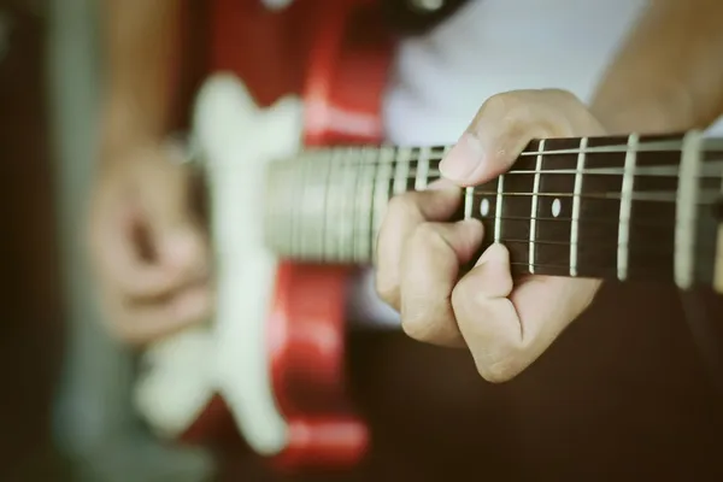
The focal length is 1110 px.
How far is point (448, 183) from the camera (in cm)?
36.0
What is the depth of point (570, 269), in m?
0.32
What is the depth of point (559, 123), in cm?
34.0
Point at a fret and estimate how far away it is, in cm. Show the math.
Pixel: (687, 211)
Edge pixels: (682, 288), (693, 130)
Span in the image = √((693 − 682)² + (288 − 130)²) = 158 px
Physical span ≈ 4.2 cm
Distance from the camera = focal length × physical span / span in the image = 1110 × 4.2 / 158 = 29.5 cm
